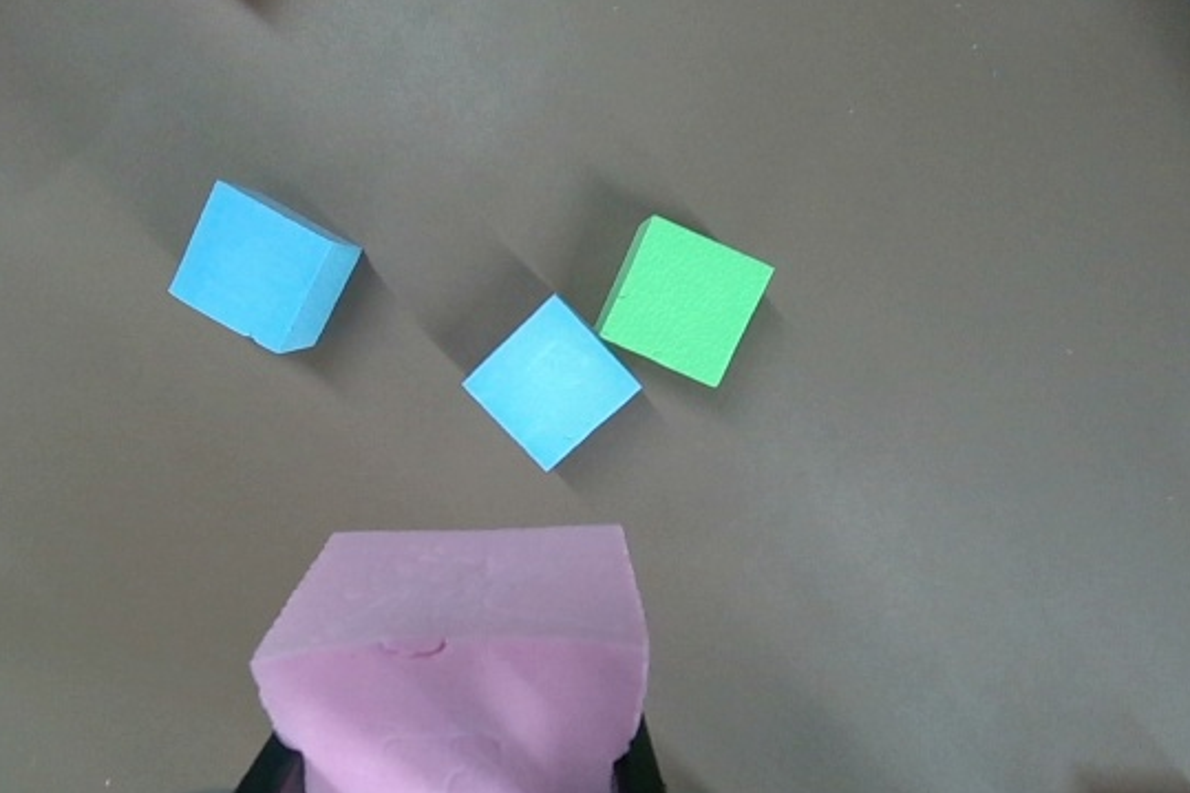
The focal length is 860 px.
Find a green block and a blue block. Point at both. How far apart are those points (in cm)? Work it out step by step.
Green block: at (683, 299), depth ≈ 39.0 cm
Blue block: at (261, 270), depth ≈ 40.0 cm
Gap in the image plane ≈ 19.6 cm
Depth gap = 40.0 - 39.0 = 1.0 cm
Straight-line distance = √(gap in the image plane² + depth gap²) = √(19.6² + 1.0²) = 19.6 cm
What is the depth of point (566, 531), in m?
0.173
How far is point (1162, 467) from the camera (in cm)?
45.4
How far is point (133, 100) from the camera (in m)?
0.445
